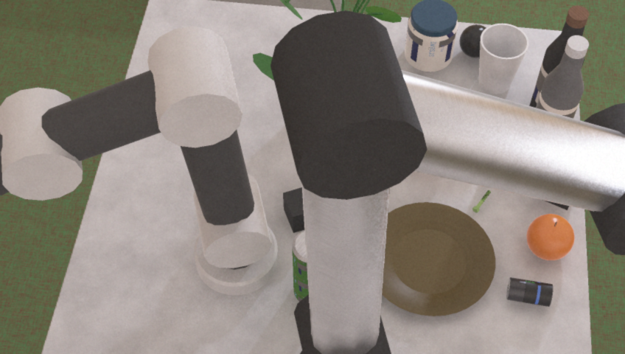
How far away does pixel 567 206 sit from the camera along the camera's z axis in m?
1.464

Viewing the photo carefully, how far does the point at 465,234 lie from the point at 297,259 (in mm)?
297

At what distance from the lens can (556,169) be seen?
857 mm

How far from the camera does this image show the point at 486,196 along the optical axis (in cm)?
147.7

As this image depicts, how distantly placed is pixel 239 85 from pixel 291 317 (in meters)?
0.445

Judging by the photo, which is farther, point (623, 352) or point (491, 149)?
point (623, 352)

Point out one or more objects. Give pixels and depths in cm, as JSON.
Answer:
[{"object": "plate", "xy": [435, 259], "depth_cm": 141.6}, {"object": "jar", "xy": [431, 35], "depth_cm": 155.5}]

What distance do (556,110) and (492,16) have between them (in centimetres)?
145.9

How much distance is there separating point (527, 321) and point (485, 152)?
61.3 centimetres

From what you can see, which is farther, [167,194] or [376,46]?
[167,194]

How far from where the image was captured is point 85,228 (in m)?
1.452

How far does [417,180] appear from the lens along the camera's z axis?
1.503 metres

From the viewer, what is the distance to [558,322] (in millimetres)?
1362

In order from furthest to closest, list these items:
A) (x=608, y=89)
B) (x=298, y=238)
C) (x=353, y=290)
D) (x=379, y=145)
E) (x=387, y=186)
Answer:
(x=608, y=89) → (x=298, y=238) → (x=353, y=290) → (x=387, y=186) → (x=379, y=145)

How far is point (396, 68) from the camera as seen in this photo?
0.777m

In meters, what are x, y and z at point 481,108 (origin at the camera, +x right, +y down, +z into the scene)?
(0.146, -0.059, 0.818)

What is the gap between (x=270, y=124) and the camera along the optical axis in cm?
156.7

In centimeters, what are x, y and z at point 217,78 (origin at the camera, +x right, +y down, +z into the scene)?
(-10.4, -10.8, 104.2)
